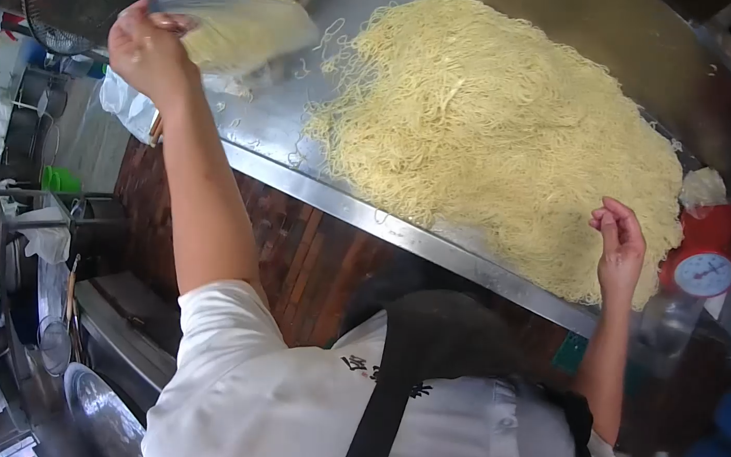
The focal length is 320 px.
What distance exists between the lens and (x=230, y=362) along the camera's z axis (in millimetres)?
202

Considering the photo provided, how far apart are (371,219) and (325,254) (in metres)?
0.932

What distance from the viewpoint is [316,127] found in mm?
707

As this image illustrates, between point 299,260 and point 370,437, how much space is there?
1447mm

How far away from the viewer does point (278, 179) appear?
71.6 cm

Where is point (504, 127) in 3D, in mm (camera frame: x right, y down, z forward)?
(256, -190, 534)

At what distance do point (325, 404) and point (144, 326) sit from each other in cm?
129.9

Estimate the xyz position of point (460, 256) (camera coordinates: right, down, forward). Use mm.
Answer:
(194, 55, 635)

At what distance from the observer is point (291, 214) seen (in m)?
1.604

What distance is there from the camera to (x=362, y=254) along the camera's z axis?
1.538m

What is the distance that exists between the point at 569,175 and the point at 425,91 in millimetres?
330

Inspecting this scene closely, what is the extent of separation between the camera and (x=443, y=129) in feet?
1.919

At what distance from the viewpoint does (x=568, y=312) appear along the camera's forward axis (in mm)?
618

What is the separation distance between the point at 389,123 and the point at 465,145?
6.20 inches

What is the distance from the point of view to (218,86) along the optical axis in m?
0.676

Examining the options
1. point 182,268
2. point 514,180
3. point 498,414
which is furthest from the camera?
point 514,180

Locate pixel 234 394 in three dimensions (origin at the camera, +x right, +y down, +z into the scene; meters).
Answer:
(-0.087, 0.107, 0.176)

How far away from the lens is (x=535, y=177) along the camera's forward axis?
57.0 cm

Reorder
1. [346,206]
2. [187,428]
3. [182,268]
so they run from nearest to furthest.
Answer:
[187,428] → [182,268] → [346,206]

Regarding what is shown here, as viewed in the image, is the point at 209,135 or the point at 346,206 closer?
the point at 209,135

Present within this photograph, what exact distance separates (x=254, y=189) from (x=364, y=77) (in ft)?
3.580

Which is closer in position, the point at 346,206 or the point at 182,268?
the point at 182,268

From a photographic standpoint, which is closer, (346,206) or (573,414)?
(573,414)
